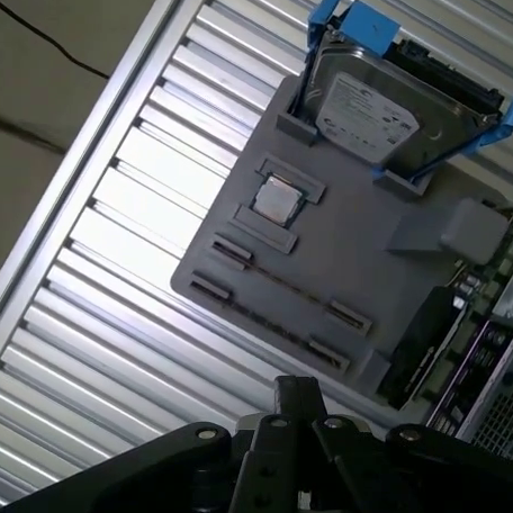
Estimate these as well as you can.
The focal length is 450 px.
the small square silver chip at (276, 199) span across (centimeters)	3
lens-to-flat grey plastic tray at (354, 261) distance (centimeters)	37
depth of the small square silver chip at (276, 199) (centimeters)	36
